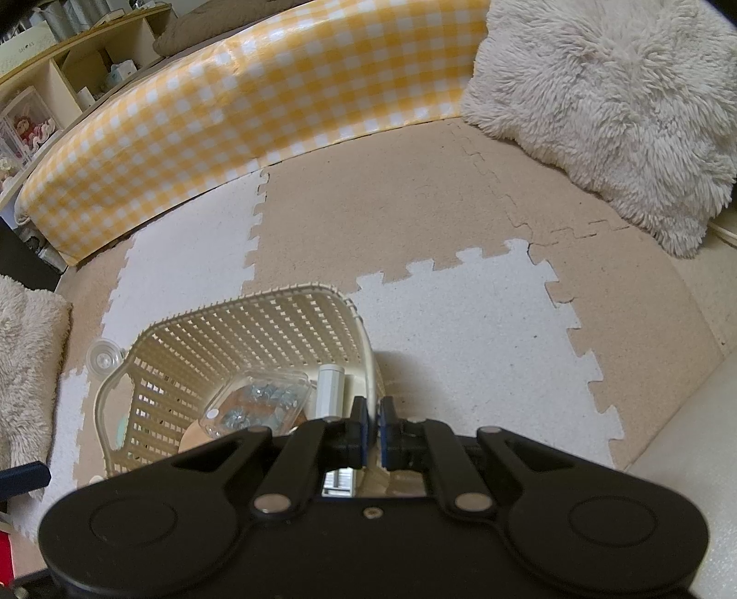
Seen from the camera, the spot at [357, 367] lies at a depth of 25 centimeters.
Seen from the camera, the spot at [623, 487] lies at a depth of 5 centimeters.
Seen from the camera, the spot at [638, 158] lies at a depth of 22 centimeters.
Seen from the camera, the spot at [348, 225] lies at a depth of 36 centimeters.
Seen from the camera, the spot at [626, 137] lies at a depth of 22 centimeters.
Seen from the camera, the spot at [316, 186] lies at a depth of 42 centimeters.
